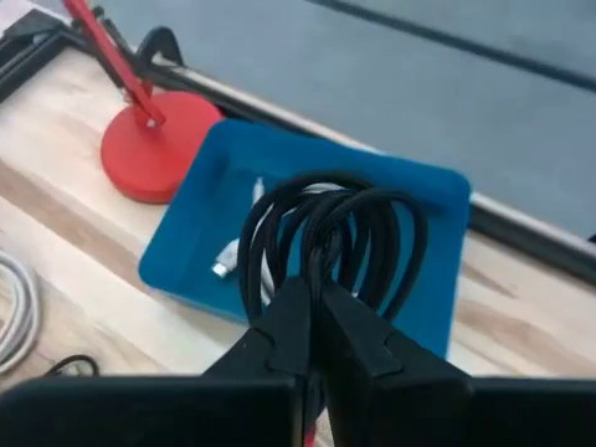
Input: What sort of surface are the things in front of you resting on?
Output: They are resting on a light wooden tabletop.
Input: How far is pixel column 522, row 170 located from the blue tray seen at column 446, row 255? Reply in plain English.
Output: The estimated distance from the blue tray seen at column 446, row 255 to pixel column 522, row 170 is 136.6 cm.
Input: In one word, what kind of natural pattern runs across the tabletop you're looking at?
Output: Grain
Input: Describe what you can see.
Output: My dark gripper is at a coiled black cable above a blue tray with white cables in it, next to a red round base with a red arm, and there is a coil of white cable at the left.
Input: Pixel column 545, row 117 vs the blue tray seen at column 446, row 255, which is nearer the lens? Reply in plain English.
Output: Between pixel column 545, row 117 and the blue tray seen at column 446, row 255, the one more in the foreground is the blue tray seen at column 446, row 255.
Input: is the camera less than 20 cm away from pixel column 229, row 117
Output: no
